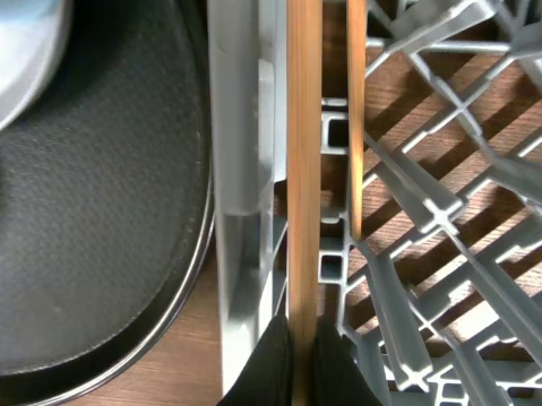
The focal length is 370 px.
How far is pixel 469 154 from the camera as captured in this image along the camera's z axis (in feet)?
0.57

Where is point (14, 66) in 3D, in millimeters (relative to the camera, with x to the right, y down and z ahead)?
(-126, -67, 190)

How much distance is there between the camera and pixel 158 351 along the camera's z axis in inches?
9.40

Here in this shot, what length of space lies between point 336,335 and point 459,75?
14.0 cm

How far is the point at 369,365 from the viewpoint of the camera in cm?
19.0

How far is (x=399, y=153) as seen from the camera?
15.4cm

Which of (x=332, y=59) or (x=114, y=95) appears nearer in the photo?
(x=332, y=59)

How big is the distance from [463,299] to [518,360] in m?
0.05

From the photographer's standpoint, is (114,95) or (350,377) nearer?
(350,377)

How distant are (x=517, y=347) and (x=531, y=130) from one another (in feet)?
0.41

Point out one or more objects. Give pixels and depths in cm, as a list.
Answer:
- rack [243,134]: 8.9 cm

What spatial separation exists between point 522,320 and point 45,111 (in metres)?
0.24

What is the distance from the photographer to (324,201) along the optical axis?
184 mm

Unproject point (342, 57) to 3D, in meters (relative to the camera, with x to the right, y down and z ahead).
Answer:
(0.033, -0.067, 0.165)

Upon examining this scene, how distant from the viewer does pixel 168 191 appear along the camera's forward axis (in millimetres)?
202

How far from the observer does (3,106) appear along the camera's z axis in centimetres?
19.0

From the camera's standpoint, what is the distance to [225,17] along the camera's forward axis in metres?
0.08
